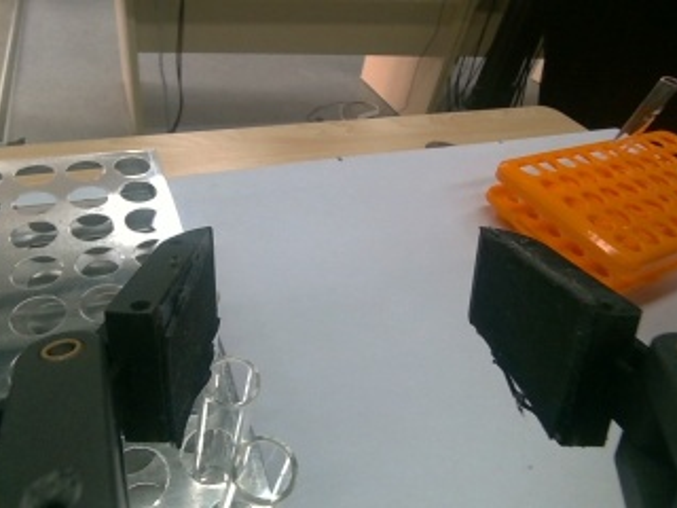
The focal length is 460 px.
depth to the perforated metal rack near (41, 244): 19 cm
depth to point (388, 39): 158 cm
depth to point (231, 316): 27 cm
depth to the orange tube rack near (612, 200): 36 cm
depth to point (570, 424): 8 cm
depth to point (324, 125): 51 cm
